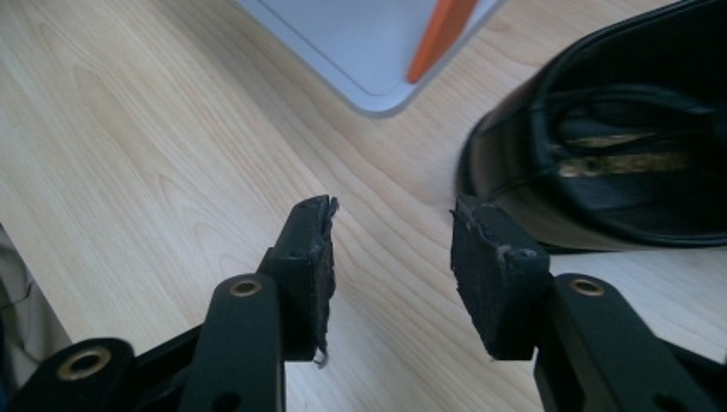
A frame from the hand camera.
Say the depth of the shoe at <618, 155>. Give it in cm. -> 19.0 cm
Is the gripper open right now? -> Yes, the jaws are apart.
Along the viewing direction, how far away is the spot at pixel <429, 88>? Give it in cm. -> 22.4 cm
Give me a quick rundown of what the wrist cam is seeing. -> The gripper's two black jaws are open over a light wood-grain surface, with nothing between them. A dark, open-topped item that looks like a shoe or bag sits at the right. At the top there's the corner of a pale tray with an orange piece on it.
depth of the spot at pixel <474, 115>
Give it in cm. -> 21.6 cm
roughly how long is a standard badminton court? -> A standard badminton court is 13.4 m long.
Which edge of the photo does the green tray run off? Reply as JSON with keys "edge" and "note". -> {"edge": "top", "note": "The tray is pale grey, not green."}
